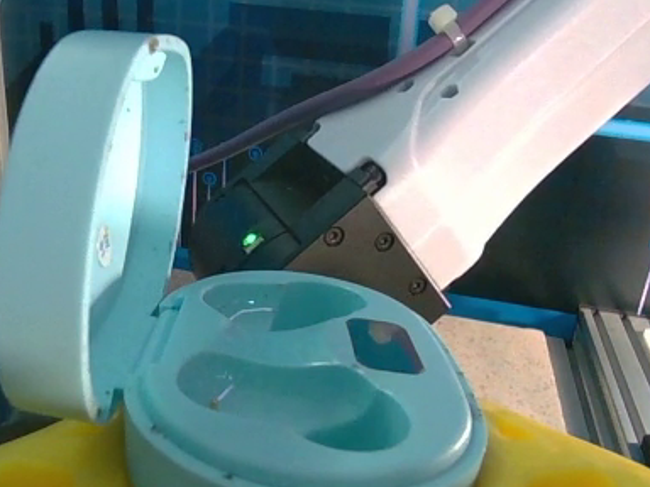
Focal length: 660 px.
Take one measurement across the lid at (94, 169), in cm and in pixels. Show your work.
Real size ≈ 4.3 cm
Endpoints: (59, 417), (114, 33)
Size in pixels = √((114 − 59)² + (417 − 33)²) = 388 px
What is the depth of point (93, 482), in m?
0.07
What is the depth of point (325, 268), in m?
0.20
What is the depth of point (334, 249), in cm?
19.4
